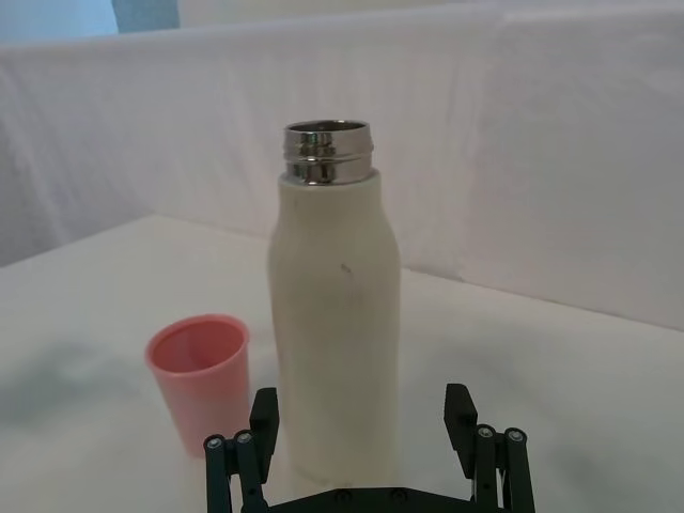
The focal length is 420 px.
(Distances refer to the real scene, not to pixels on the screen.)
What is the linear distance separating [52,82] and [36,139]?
6.92 inches

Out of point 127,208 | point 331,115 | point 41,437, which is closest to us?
point 41,437

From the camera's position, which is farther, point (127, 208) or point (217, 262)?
point (127, 208)

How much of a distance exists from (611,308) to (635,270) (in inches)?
1.90

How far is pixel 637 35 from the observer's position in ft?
1.110

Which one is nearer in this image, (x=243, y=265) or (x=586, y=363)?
(x=586, y=363)

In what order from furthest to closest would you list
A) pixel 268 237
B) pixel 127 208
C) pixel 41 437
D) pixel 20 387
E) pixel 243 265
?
1. pixel 127 208
2. pixel 268 237
3. pixel 243 265
4. pixel 20 387
5. pixel 41 437

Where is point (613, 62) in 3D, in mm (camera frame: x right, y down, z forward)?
(227, -170, 353)

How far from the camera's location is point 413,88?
0.446 metres

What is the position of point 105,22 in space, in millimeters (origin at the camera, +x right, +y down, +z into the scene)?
(-542, -543, 940)

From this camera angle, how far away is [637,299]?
42.0 cm

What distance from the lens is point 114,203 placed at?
831 millimetres

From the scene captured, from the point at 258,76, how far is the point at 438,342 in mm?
398

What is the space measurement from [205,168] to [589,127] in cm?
52.2

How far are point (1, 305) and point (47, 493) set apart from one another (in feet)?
1.118

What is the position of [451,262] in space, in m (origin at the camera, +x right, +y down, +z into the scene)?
(0.129, -0.001, 0.512)

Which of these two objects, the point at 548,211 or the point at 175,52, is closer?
the point at 548,211

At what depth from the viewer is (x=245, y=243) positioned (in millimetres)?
656

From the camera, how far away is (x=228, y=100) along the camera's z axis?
579 mm

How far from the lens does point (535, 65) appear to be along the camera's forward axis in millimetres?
381

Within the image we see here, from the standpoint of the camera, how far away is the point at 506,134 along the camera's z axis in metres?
0.418

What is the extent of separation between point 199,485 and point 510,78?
1.402ft

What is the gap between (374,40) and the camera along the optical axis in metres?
0.446
